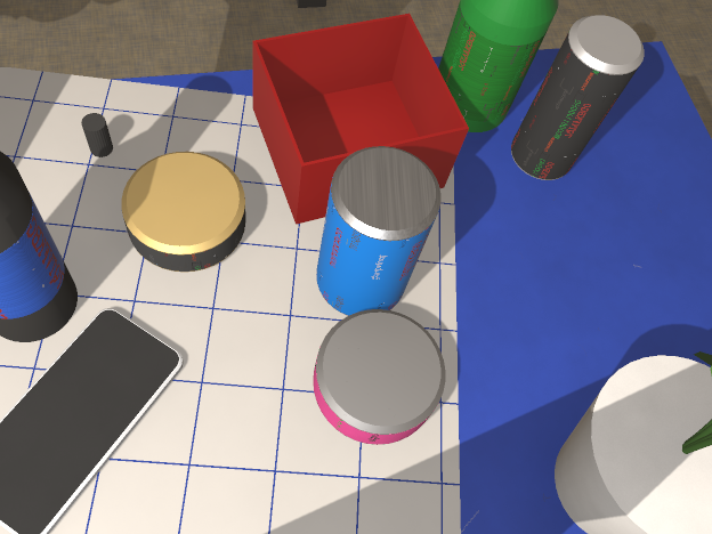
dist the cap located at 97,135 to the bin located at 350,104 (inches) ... 8.0
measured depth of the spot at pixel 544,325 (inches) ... 21.0
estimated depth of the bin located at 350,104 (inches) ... 23.7
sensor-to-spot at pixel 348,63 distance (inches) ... 22.8
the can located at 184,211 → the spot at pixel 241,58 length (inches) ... 52.0
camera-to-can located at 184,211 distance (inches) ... 19.7
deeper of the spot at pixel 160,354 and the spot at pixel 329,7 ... spot at pixel 329,7
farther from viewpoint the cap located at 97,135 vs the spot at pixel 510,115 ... spot at pixel 510,115
